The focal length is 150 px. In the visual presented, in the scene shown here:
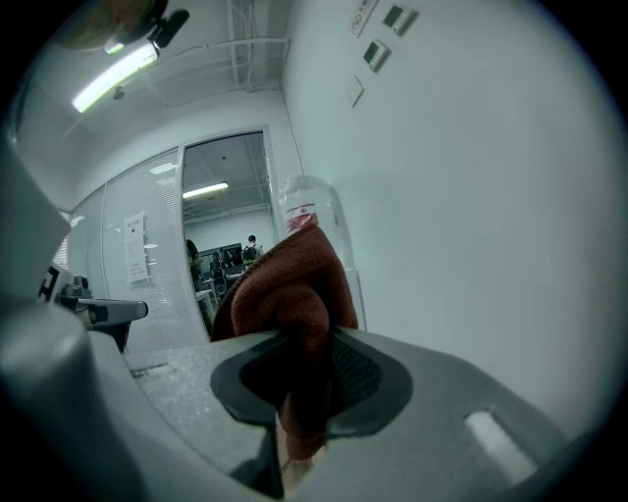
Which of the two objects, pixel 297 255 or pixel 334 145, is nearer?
pixel 297 255

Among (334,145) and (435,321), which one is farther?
(334,145)

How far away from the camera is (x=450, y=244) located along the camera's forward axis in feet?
0.791

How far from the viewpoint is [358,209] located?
542 mm

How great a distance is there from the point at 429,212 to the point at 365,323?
55.8cm

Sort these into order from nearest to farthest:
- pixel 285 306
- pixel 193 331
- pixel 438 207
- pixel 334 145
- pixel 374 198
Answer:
pixel 285 306
pixel 438 207
pixel 374 198
pixel 334 145
pixel 193 331

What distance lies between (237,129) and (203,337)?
6.744ft

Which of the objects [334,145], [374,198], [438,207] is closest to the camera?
[438,207]

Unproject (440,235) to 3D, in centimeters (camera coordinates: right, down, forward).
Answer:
(26.5, -3.3, 26.2)

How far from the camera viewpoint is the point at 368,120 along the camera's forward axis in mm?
355

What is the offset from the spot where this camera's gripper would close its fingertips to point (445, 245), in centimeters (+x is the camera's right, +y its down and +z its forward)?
(27.9, -6.4, 14.5)

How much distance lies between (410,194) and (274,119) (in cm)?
171.3

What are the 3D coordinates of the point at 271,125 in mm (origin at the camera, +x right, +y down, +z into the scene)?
(-464, -1315, 1234)

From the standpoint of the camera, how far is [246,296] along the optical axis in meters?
0.087

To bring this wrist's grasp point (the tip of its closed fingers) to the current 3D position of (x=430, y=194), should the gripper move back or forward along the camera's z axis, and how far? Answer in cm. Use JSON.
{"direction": "forward", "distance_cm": 15.6}

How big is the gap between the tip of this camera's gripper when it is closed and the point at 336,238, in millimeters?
587

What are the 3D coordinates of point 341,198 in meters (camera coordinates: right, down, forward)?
(0.118, -0.238, 0.643)

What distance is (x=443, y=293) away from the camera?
0.884 ft

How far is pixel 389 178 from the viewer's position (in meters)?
0.363

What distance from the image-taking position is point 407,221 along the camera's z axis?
13.39 inches

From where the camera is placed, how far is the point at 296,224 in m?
0.628

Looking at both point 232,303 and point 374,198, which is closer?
point 232,303

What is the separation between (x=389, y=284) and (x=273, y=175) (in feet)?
4.186

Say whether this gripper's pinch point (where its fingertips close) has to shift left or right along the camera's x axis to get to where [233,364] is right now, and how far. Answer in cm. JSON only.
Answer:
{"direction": "left", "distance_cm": 2.8}

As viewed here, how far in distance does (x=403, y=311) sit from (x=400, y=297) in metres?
0.045

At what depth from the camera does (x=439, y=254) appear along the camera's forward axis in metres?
0.271

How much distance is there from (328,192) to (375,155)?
308mm
